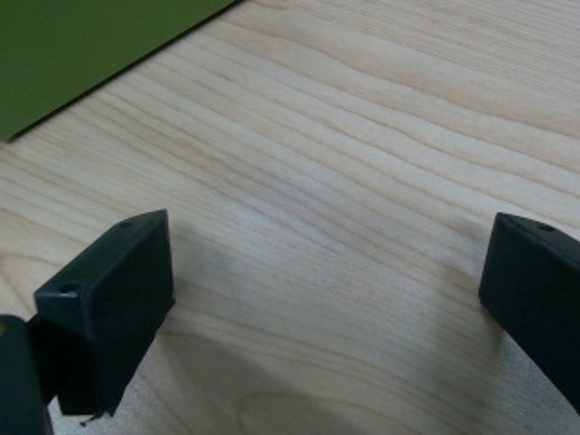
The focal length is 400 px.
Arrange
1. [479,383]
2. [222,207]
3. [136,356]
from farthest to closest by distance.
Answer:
[222,207]
[479,383]
[136,356]

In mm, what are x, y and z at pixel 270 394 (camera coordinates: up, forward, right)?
(-56, 125, -6)

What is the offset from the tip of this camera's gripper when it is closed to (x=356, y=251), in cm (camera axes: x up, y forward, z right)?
(-0.6, 2.8, 1.5)

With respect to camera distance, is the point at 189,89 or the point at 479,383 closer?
the point at 479,383

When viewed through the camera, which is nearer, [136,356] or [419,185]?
[136,356]

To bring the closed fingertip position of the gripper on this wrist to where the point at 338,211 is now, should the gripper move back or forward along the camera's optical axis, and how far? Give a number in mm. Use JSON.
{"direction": "forward", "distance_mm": 34}

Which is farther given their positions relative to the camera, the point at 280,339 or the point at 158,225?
the point at 280,339

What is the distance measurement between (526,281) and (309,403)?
2.90 inches

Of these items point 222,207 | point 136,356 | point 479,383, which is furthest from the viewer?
point 222,207

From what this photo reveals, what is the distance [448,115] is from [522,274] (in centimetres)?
9.3

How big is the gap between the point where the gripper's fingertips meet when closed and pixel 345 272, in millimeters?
31

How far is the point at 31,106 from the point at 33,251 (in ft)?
0.195

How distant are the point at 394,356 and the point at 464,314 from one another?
28 mm

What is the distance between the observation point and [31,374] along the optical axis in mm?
52

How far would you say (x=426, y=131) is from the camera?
0.159 meters

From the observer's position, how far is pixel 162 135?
0.534 feet

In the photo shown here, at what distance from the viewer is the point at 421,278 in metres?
0.136

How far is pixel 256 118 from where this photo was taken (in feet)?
0.537

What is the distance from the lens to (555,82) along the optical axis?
16.6 cm

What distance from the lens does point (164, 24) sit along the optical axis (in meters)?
0.167

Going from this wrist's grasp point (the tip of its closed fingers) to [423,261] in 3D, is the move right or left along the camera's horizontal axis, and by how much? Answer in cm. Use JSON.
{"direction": "right", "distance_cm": 3.9}

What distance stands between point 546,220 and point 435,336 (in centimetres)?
6.1

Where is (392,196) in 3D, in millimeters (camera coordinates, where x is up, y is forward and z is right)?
(8, 148, 38)

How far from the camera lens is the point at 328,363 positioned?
127 mm

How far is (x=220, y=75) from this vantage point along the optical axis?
17.3cm

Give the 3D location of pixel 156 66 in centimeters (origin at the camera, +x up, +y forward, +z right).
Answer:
(6.8, 17.6, -6.0)

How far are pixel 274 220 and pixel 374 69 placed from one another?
82mm
